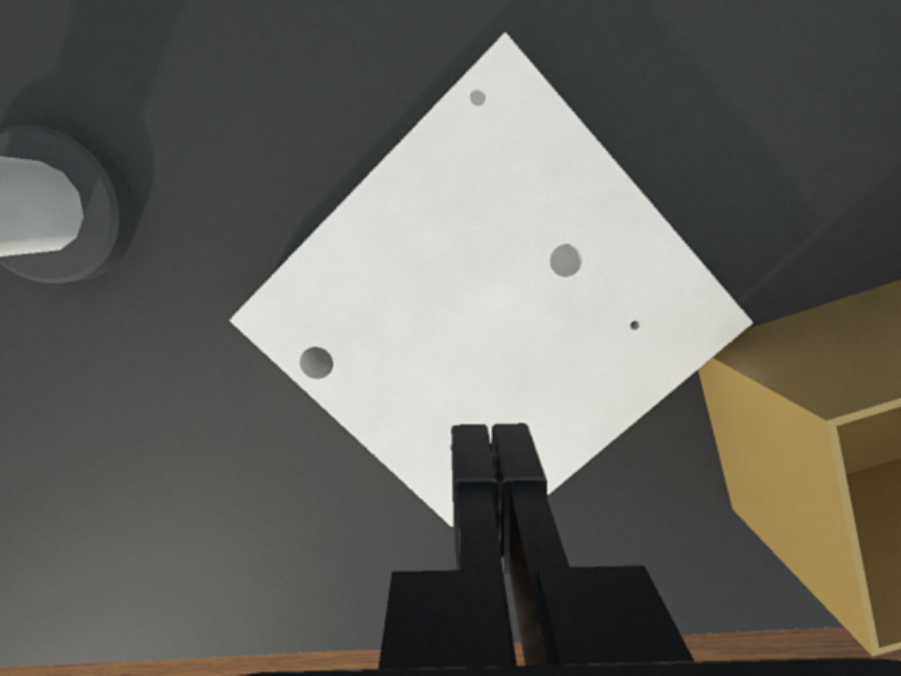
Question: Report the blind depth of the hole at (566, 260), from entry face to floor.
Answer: 1.4 cm

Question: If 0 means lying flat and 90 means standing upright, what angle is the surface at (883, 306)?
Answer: 90°

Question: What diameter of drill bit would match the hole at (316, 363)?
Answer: 2.0 cm

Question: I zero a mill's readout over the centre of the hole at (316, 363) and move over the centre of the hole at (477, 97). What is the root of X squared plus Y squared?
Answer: 17.3 cm

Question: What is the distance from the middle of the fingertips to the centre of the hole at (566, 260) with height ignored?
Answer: 6.7 cm

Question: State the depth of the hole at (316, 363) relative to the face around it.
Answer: 3.2 cm

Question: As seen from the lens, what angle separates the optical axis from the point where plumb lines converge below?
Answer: 13°

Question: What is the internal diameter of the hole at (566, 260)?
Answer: 1.9 cm

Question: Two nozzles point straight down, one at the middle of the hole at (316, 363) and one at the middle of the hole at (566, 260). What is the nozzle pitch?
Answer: 15.6 cm

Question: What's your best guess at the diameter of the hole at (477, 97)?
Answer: 0.9 cm

